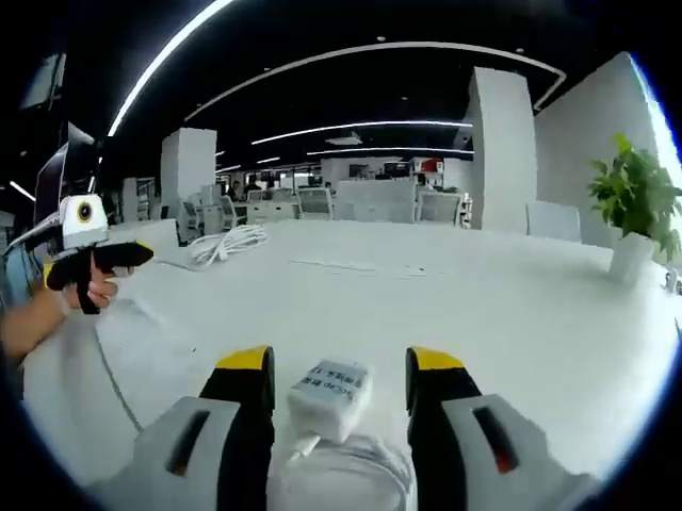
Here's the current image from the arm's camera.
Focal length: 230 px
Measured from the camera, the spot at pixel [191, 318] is 0.7 ft away.
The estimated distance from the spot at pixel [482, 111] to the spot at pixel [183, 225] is 16.9 ft.
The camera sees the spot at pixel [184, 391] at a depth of 0.4 ft.
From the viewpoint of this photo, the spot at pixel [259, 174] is 16.3 ft away.
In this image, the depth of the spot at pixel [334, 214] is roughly 4.3 ft.
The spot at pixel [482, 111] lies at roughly 5.7 ft from the camera.
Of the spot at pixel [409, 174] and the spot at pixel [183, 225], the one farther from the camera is the spot at pixel [409, 174].
